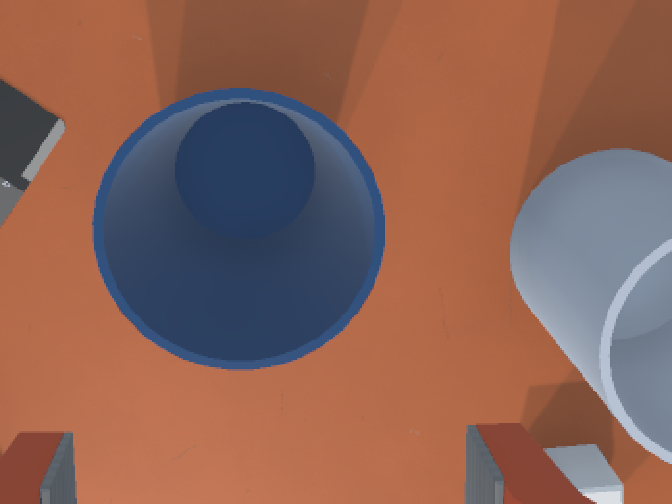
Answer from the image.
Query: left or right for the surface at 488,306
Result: right
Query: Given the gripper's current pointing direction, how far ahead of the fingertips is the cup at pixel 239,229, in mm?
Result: 211 millimetres
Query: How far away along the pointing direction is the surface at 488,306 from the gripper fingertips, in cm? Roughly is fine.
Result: 21 centimetres
